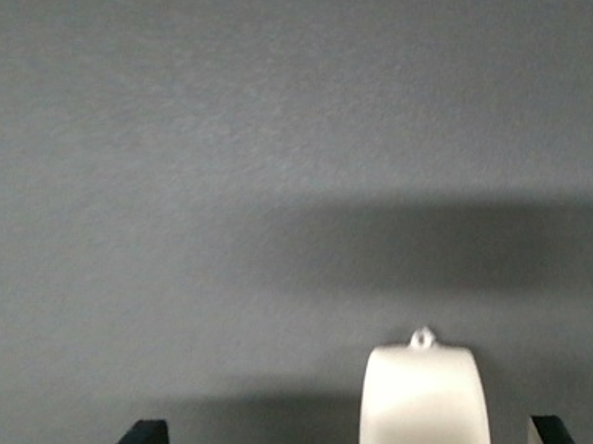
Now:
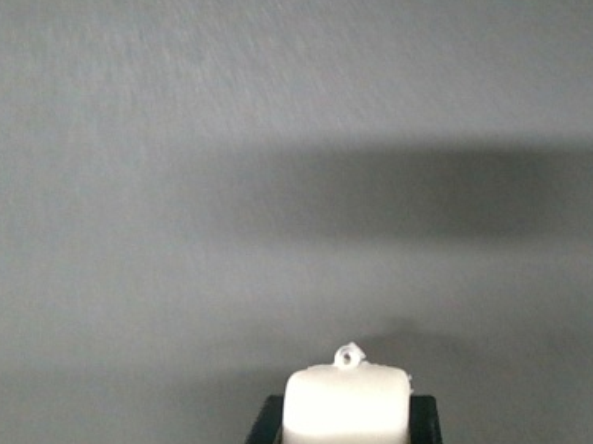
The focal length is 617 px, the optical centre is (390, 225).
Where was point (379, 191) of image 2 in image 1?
[449, 272]
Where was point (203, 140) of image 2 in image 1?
[286, 226]
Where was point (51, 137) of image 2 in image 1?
[146, 224]
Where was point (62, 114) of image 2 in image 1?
[157, 204]
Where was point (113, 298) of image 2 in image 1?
[197, 375]
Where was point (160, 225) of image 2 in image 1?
[244, 306]
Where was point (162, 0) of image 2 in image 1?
[252, 101]
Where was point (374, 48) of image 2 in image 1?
[445, 141]
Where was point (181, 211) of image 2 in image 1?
[264, 293]
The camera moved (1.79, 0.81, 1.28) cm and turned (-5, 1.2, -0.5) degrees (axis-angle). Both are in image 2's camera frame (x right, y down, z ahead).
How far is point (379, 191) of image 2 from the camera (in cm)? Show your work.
Match in image 1: (449, 272)
Lens distortion: small
Corrected for the turn = (449, 272) rotated by (5, -1.2, 0.5) degrees = (436, 218)
Disparity in x = 436 − 379 = 57 px
Pixels from centre = 436 − 390 = 46 px
Depth = (focal length × move right − pixels from centre × move ahead) ÷ disparity = (617 × 1.79 − 46 × 1.28) ÷ 57 = (1104.43 − 58.88) ÷ 57 = 1045.55 ÷ 57 = 18.3 cm
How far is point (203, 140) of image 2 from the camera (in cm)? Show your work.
Match in image 1: (286, 226)
Lens distortion: small
Corrected for the turn = (286, 226) rotated by (5, -1.2, 0.5) degrees = (272, 171)
Disparity in x = 272 − 203 = 69 px
Pixels from centre = 272 − 390 = -118 px
Depth = (focal length × move right − pixels from centre × move ahead) ÷ disparity = (617 × 1.79 − (-118) × 1.28) ÷ 69 = (1104.43 − (-151.04)) ÷ 69 = 1255.47 ÷ 69 = 18.2 cm
